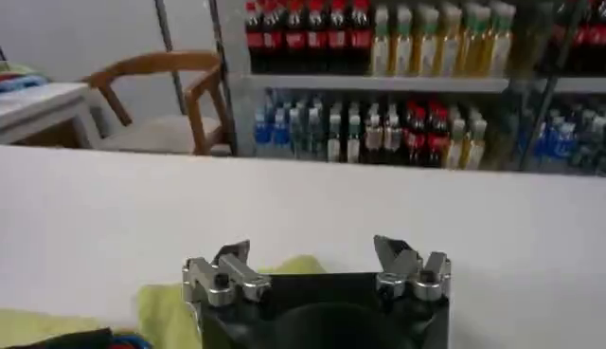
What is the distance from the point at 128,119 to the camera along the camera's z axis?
1.454 meters

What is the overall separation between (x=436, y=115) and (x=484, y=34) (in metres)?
0.273

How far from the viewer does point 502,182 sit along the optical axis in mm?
370

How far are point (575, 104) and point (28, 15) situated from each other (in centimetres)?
277.5

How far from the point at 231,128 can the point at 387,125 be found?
0.564m

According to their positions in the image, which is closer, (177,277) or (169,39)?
(177,277)

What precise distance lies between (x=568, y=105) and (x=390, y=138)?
0.648 meters

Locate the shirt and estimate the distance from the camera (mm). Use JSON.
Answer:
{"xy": [166, 304], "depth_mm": 246}

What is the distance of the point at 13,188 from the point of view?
1.351ft

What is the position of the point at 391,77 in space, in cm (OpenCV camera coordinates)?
(27.9, -33.9, 102.9)

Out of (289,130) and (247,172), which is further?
(289,130)

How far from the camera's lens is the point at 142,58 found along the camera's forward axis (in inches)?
56.29

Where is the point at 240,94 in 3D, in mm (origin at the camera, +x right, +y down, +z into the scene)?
(-238, -312, 1135)

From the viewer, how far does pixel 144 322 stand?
23.3 centimetres

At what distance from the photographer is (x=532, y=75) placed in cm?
88.1

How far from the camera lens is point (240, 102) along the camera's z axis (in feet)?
3.721

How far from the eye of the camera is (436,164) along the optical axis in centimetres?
114.0

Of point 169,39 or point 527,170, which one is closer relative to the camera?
point 527,170
